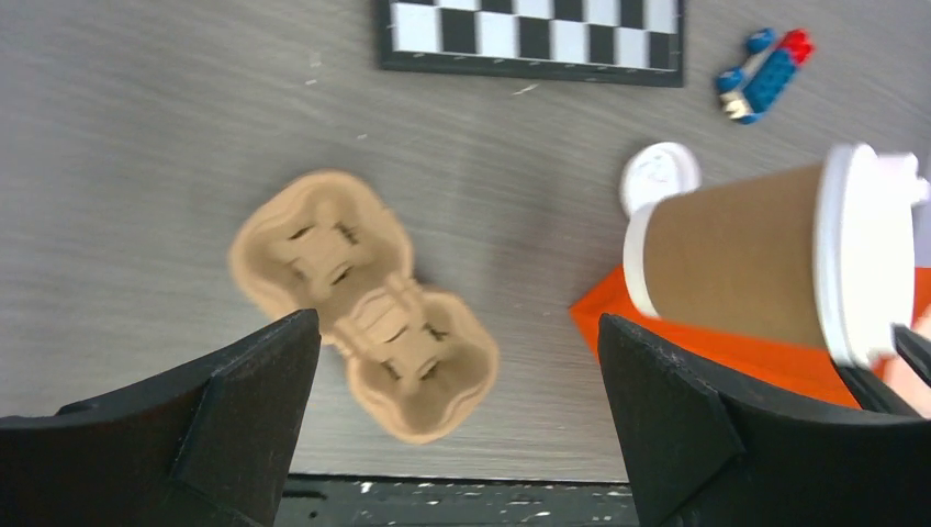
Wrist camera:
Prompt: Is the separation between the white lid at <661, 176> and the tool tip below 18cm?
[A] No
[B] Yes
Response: A

